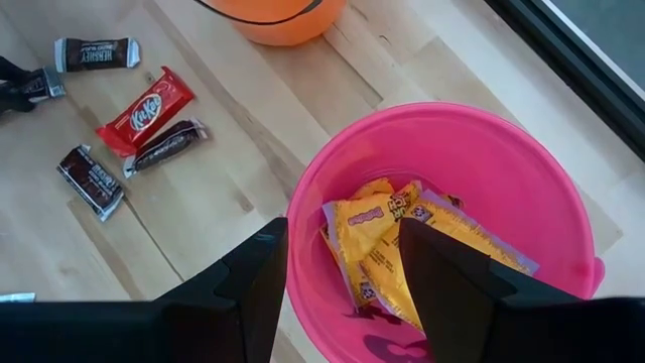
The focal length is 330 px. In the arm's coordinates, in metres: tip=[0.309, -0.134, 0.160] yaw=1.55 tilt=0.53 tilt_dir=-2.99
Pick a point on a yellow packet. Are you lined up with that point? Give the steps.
Yellow packet: at (364, 217)
Spot straight below the gripper: (354, 233)
Gap right in the picture ≈ 0.007 m
Gap up in the picture ≈ 0.010 m
Picture right, in the arm's axes = (cos(yaw), sin(yaw)) = (cos(1.55), sin(1.55)) = (0.021, 1.000)
Picture up, in the arm's axes = (-sin(yaw), cos(yaw)) = (-1.000, 0.021)
Move = gap right × picture right + gap up × picture up = 0.007 × (0.021, 1.000) + 0.010 × (-1.000, 0.021) = (-0.010, 0.007) m
Goal = tip + move = (0.309, -0.134) + (-0.010, 0.007) = (0.299, -0.127) m
Length of the move = √((-0.010)² + 0.007²) = 0.012 m
Lined up (within 0.02 m)? 0.012 < 0.02, so yes
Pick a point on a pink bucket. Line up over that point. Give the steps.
Pink bucket: at (444, 144)
Spot straight below the gripper: (354, 233)
Gap right in the picture ≈ 0.054 m
Gap up in the picture ≈ 0.052 m
Picture right, in the arm's axes = (cos(yaw), sin(yaw)) = (cos(1.55), sin(1.55)) = (0.021, 1.000)
Picture up, in the arm's axes = (-sin(yaw), cos(yaw)) = (-1.000, 0.021)
Move = gap right × picture right + gap up × picture up = 0.054 × (0.021, 1.000) + 0.052 × (-1.000, 0.021) = (-0.051, 0.055) m
Goal = tip + move = (0.309, -0.134) + (-0.051, 0.055) = (0.258, -0.079) m
Length of the move = √((-0.051)² + 0.055²) = 0.075 m
Already lined up (within 0.02 m)? 0.075 ≥ 0.02, so no
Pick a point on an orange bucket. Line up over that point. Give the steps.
Orange bucket: at (274, 21)
Spot straight below the gripper: (354, 233)
Gap right in the picture ≈ -0.048 m
Gap up in the picture ≈ 0.131 m
Picture right, in the arm's axes = (cos(yaw), sin(yaw)) = (cos(1.55), sin(1.55)) = (0.021, 1.000)
Picture up, in the arm's axes = (-sin(yaw), cos(yaw)) = (-1.000, 0.021)
Move = gap right × picture right + gap up × picture up = -0.048 × (0.021, 1.000) + 0.131 × (-1.000, 0.021) = (-0.132, -0.045) m
Goal = tip + move = (0.309, -0.134) + (-0.132, -0.045) = (0.177, -0.179) m
Length of the move = √((-0.132)² + (-0.045)²) = 0.139 m
Already lined up (within 0.02 m)? 0.139 ≥ 0.02, so no
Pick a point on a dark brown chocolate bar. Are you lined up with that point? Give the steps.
Dark brown chocolate bar: at (95, 185)
Spot straight below the gripper: (354, 233)
Gap right in the picture ≈ -0.223 m
Gap up in the picture ≈ 0.039 m
Picture right, in the arm's axes = (cos(yaw), sin(yaw)) = (cos(1.55), sin(1.55)) = (0.021, 1.000)
Picture up, in the arm's axes = (-sin(yaw), cos(yaw)) = (-1.000, 0.021)
Move = gap right × picture right + gap up × picture up = -0.223 × (0.021, 1.000) + 0.039 × (-1.000, 0.021) = (-0.044, -0.222) m
Goal = tip + move = (0.309, -0.134) + (-0.044, -0.222) = (0.265, -0.356) m
Length of the move = √((-0.044)² + (-0.222)²) = 0.226 m
Lined up (within 0.02 m)? 0.226 ≥ 0.02, so no
